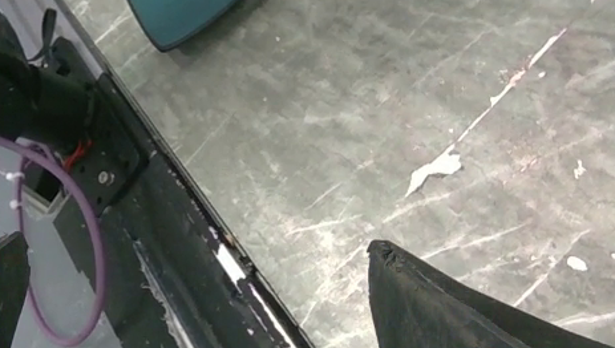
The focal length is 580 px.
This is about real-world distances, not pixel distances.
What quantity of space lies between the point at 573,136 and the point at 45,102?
36.5 centimetres

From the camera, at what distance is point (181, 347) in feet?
1.272

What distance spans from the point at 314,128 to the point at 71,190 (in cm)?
21.1

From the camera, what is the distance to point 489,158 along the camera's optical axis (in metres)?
0.321

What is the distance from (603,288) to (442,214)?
81 millimetres

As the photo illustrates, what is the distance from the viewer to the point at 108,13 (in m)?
0.525

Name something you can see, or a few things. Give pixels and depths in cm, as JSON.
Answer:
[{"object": "metal rail", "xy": [201, 247], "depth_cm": 40.5}]

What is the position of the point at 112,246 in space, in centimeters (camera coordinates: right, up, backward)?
(-15.8, -5.9, -44.8)

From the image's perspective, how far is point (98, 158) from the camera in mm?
470

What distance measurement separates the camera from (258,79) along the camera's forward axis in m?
0.413

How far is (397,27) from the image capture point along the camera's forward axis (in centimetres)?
36.5

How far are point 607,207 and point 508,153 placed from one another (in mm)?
52

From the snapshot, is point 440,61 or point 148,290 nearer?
point 440,61

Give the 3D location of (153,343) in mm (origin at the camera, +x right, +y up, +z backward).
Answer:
(-111, -122, -403)

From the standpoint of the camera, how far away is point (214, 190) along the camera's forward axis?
0.411 m

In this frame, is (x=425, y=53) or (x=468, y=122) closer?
(x=468, y=122)

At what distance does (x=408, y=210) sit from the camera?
0.336 metres

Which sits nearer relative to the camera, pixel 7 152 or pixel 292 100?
pixel 292 100
